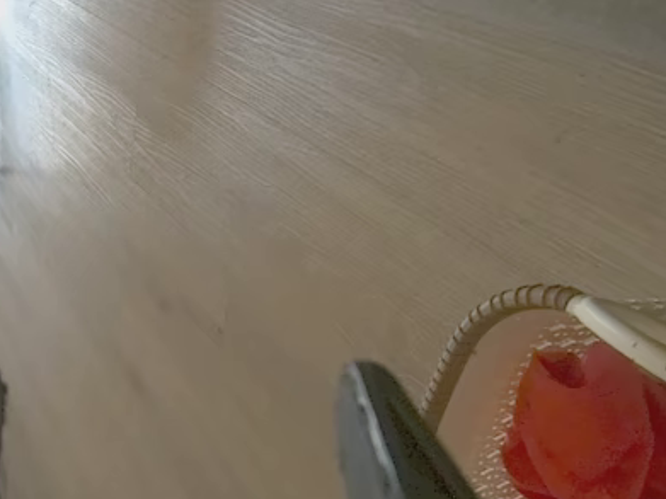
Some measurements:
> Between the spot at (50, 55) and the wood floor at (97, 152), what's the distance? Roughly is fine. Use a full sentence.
A straight line from the spot at (50, 55) to the wood floor at (97, 152) would be 26 cm long.
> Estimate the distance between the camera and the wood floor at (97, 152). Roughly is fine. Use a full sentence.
From where the picture was taken, the wood floor at (97, 152) is about 128 cm away.
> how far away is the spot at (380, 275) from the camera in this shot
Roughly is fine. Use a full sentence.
The picture puts the spot at (380, 275) at a depth of 73 cm.
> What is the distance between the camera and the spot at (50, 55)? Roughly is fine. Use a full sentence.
Relative to the camera, the spot at (50, 55) sits at a depth of 141 cm.
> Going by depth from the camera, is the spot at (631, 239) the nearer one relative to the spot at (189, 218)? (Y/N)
Y.
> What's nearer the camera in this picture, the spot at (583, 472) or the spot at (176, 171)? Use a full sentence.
Comparing the spot at (583, 472) and the spot at (176, 171), the smaller distance from the camera belongs to the spot at (583, 472).
